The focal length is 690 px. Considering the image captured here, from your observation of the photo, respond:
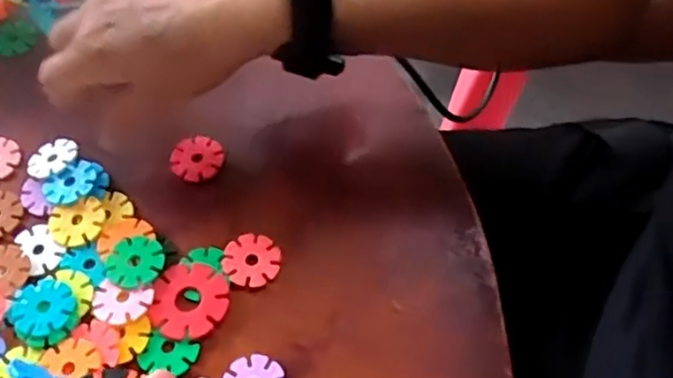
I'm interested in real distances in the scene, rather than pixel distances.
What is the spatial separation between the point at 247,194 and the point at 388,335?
12.0 centimetres

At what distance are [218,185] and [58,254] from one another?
3.83 inches

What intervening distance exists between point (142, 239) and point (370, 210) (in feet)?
0.43

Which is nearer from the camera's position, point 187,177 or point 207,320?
point 207,320

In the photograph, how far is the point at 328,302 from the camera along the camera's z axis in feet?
1.22

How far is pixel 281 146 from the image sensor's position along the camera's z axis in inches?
17.07

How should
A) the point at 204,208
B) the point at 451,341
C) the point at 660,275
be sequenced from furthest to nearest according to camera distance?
the point at 204,208 > the point at 451,341 > the point at 660,275

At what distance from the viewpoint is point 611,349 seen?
0.29 metres

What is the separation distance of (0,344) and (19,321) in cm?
1.7

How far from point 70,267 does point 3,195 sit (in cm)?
6.9

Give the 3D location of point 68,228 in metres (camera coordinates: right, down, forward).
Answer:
(-0.153, 0.022, 0.391)

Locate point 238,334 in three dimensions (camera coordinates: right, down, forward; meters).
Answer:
(-0.051, 0.076, 0.361)

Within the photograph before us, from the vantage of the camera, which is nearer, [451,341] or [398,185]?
[451,341]

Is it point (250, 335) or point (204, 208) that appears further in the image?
point (204, 208)

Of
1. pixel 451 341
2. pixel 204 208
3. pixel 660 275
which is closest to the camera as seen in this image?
pixel 660 275

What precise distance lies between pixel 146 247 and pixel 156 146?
0.250 ft

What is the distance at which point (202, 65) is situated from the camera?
0.34 m

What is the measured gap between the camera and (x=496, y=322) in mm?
360

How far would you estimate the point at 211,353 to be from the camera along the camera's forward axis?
35.5cm

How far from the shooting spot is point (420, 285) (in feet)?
1.22

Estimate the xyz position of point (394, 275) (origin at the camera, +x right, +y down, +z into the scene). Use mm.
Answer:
(32, 47, 378)

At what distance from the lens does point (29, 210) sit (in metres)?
0.40

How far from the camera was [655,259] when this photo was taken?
0.902 feet
